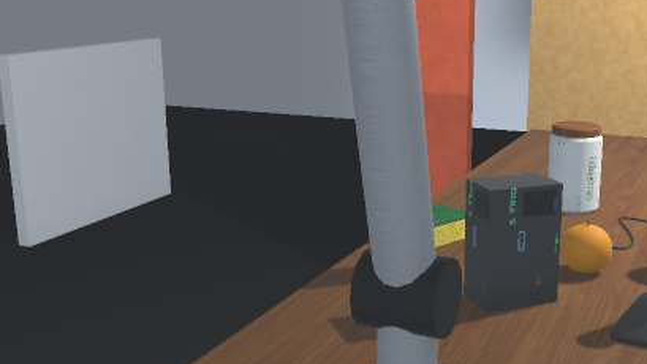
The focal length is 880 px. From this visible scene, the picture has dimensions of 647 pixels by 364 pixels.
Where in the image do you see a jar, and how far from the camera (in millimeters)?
(576,163), 1391 millimeters

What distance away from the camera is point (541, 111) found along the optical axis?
215.4 cm

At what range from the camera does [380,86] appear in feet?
2.147

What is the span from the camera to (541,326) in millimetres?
974

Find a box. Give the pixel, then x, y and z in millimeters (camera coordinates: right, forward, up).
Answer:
(511, 241), at (220, 1007, -69)

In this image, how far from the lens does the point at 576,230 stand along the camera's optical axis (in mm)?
1128
